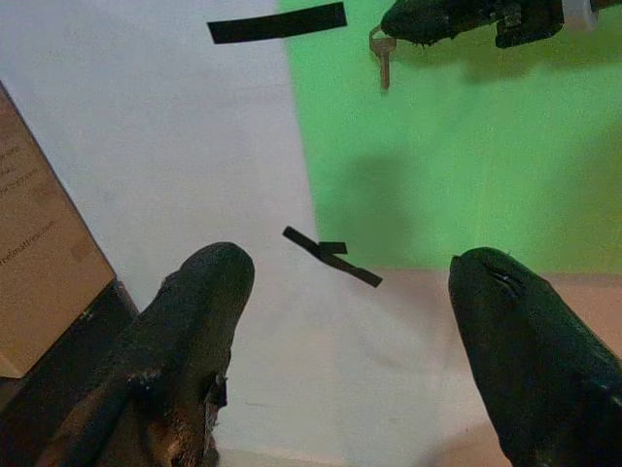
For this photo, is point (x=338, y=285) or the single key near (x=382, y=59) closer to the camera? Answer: The nearer one is the single key near (x=382, y=59).
